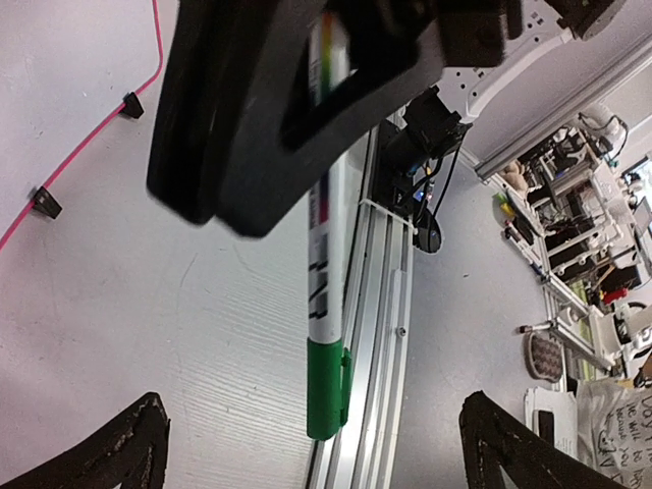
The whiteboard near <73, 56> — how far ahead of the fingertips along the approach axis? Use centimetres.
I'd say 21.4 centimetres.
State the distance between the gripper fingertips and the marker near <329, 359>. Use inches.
About 0.7 inches.
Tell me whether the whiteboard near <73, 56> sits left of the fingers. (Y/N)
Y
